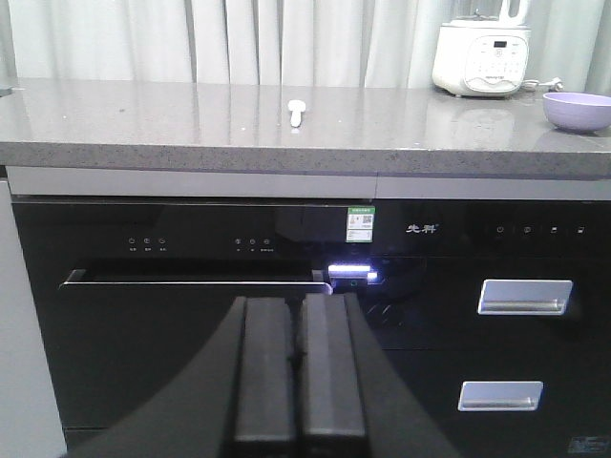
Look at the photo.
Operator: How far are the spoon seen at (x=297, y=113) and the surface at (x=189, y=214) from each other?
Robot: 28.9 cm
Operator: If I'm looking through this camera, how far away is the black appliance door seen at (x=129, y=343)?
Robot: 85.0 cm
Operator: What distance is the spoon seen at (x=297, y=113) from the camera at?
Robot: 89.9 cm
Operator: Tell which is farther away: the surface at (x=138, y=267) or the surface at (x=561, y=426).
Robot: the surface at (x=561, y=426)
